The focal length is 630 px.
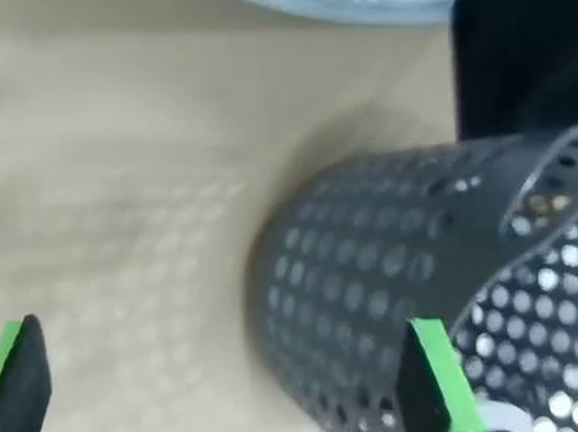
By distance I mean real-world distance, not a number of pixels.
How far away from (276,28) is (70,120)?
157 mm

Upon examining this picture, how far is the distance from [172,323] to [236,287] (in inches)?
2.04

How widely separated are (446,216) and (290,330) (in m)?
0.133

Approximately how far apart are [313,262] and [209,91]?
131 mm

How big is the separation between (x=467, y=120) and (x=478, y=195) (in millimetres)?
311

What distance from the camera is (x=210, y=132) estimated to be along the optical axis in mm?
403

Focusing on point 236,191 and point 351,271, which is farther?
point 236,191

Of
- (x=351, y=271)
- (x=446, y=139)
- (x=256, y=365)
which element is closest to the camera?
(x=351, y=271)

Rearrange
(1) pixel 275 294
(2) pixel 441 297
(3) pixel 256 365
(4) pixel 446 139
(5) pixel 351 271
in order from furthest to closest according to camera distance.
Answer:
(4) pixel 446 139 > (3) pixel 256 365 > (1) pixel 275 294 > (5) pixel 351 271 > (2) pixel 441 297

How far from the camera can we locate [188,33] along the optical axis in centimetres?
38.4

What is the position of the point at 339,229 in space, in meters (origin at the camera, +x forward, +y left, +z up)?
(0.354, -0.029, -0.008)

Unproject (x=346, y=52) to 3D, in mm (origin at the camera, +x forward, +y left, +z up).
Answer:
(454, -44, 120)

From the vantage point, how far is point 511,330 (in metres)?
0.470

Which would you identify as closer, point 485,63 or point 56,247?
point 56,247

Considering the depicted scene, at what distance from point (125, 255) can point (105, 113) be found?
0.090m

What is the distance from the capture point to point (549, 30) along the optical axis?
47.0 centimetres

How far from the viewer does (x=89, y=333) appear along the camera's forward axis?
377 mm

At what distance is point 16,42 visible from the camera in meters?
0.326

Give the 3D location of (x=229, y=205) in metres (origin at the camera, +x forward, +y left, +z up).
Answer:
(0.418, 0.039, 0.007)

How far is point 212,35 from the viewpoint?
1.291 ft

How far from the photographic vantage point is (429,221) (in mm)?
292

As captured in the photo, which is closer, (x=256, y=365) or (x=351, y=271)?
(x=351, y=271)

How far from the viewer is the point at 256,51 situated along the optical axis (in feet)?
1.352
